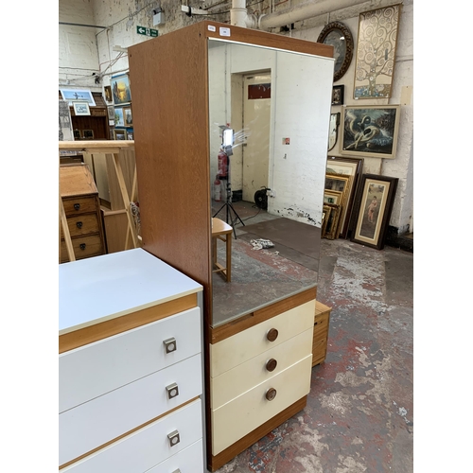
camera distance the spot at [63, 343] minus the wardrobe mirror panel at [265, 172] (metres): -0.73
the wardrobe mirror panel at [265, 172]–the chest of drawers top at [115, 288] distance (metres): 0.88
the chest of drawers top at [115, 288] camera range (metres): 1.72
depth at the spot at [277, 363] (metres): 2.11
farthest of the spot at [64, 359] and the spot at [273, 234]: spot at [273, 234]
